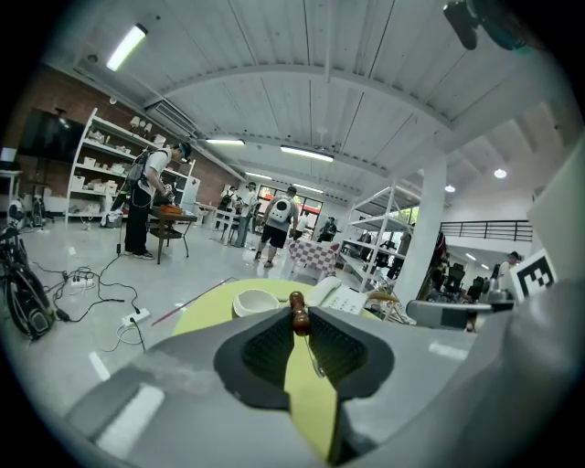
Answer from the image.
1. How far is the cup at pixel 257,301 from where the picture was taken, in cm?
That's 28.5 cm.
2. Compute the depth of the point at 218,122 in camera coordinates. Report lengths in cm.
Maybe 251.2 cm.
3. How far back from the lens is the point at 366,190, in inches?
Depth: 156.6 in.
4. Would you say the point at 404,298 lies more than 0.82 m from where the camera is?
yes
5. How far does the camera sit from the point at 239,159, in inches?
The camera is 174.7 in from the point at 239,159.
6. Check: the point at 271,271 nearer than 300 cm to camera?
yes
